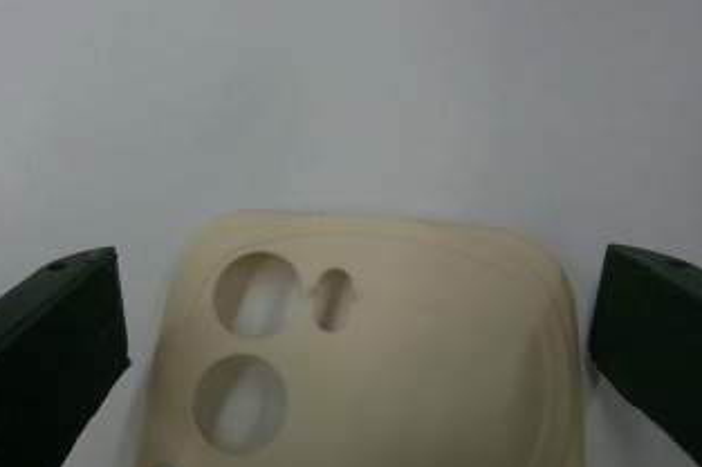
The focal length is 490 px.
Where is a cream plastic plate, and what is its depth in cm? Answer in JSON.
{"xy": [366, 373], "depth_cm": 8.2}
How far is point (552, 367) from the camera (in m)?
0.09
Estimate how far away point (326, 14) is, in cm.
13.2
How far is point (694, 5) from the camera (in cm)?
12.1
